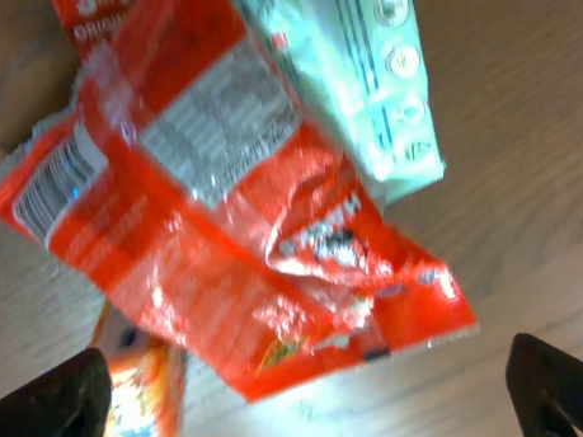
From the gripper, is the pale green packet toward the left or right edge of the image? Right
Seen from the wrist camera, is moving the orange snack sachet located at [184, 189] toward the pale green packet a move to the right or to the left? Right
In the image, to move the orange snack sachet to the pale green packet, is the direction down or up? Up
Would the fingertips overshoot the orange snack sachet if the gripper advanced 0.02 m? No
